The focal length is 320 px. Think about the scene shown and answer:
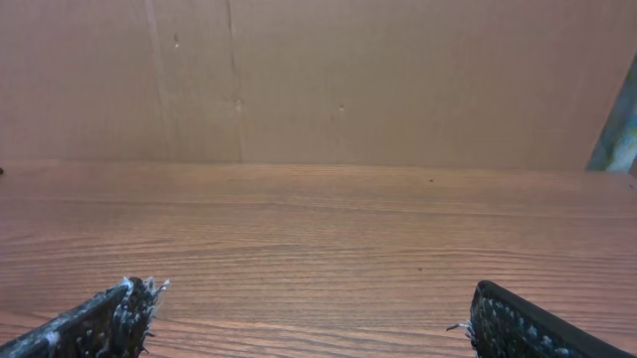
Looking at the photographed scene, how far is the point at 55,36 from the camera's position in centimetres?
56.7

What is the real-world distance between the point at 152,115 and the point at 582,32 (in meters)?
0.769

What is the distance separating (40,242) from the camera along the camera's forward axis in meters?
0.414

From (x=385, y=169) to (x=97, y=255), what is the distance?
0.475 m

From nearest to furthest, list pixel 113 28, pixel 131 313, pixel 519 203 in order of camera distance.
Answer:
pixel 131 313 < pixel 519 203 < pixel 113 28

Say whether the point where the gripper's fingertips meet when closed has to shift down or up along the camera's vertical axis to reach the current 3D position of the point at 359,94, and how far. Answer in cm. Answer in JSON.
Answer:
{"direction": "up", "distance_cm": 18.5}

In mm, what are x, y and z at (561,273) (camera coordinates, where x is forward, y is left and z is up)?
(363, -280, -110)

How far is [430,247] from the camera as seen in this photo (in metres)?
0.407

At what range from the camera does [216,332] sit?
0.295 meters

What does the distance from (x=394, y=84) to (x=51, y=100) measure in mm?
652

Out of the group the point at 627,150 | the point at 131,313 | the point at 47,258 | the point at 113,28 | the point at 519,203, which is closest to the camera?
the point at 131,313

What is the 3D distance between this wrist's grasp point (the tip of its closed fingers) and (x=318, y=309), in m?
0.245

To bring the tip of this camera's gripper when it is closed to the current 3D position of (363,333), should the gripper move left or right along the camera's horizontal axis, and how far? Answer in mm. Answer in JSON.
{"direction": "right", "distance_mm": 44}

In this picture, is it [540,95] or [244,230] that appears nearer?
[244,230]

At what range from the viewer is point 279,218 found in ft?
1.528

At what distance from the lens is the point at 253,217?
468mm

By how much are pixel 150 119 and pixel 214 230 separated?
317mm

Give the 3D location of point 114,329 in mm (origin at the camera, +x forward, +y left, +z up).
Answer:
(77, 48, -37)

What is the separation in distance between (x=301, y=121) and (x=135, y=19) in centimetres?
33.3

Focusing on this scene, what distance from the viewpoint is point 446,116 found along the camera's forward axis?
595mm

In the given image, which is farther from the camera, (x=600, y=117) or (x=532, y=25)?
(x=600, y=117)

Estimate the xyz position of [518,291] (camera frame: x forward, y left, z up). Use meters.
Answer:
(0.340, -0.215, -0.122)

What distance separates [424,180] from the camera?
0.576 metres

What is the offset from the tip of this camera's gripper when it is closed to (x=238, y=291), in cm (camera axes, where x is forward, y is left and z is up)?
(24.5, 8.1, -8.6)

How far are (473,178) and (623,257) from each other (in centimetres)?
23.4

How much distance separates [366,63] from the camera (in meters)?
0.562
